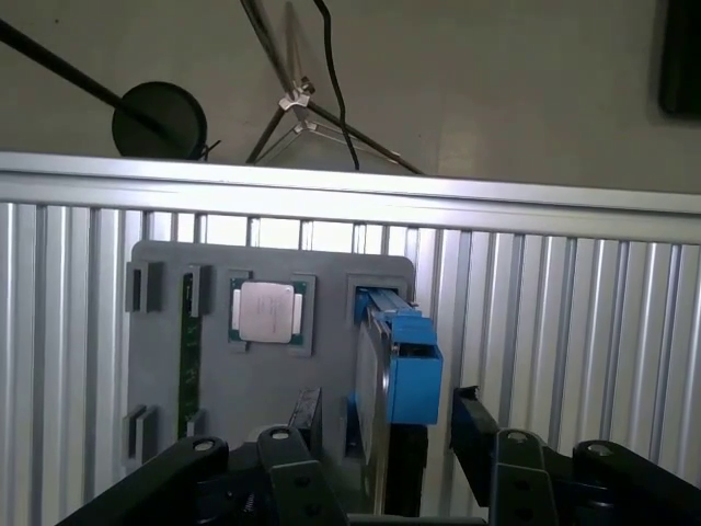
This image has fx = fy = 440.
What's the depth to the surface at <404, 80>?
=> 111.0 cm
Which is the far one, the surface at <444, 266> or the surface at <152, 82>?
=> the surface at <152, 82>
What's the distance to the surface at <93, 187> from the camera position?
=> 31.6 cm
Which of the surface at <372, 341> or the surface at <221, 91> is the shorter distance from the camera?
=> the surface at <372, 341>
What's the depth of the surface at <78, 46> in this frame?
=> 110.0 cm
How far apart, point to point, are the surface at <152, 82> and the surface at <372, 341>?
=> 111.8 cm
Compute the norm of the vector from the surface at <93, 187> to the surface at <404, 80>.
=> 95.9 cm
